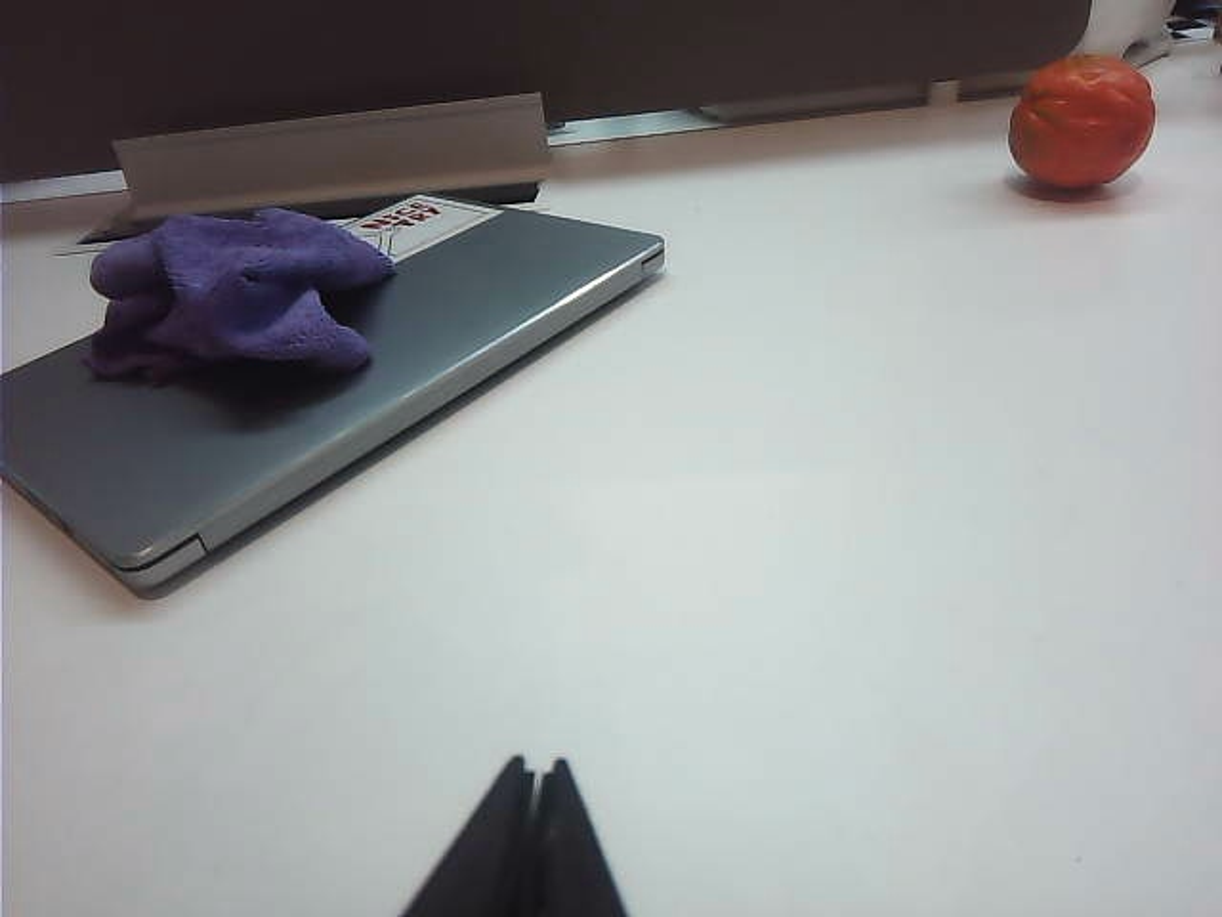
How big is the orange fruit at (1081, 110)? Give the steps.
Physical span: about 7.4 cm
Edges: (1081, 56), (1081, 188)
Span in pixels = 188 - 56 = 132 px
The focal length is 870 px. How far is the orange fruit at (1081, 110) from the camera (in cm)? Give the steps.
Depth = focal length * physical span / span in pixels = 870 * 7.4 / 132 = 48.8 cm
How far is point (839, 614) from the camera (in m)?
0.279
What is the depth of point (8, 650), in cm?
31.3
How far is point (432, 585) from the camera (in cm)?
31.3
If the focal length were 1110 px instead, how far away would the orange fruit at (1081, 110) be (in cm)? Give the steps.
Depth = focal length * physical span / span in pixels = 1110 * 7.4 / 132 = 62.2 cm
